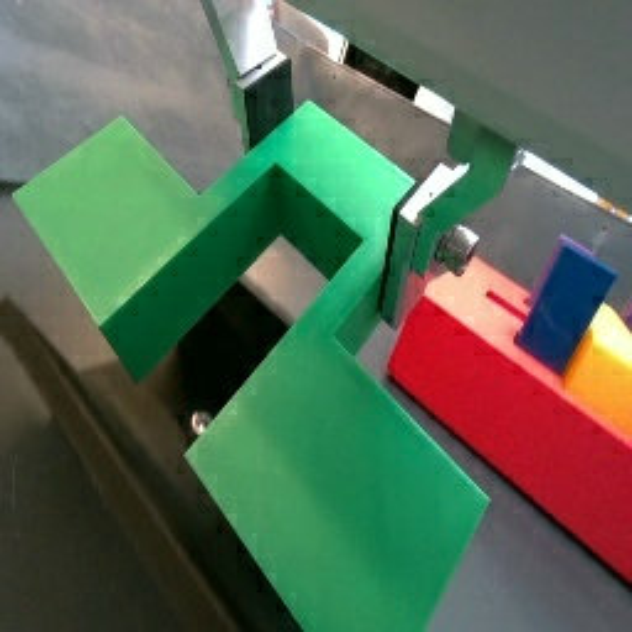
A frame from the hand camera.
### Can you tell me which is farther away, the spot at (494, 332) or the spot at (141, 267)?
The spot at (494, 332)

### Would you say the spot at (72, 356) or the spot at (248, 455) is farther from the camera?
The spot at (72, 356)

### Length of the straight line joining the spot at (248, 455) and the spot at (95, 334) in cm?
12.4 cm

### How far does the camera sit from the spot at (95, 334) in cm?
18.4 cm

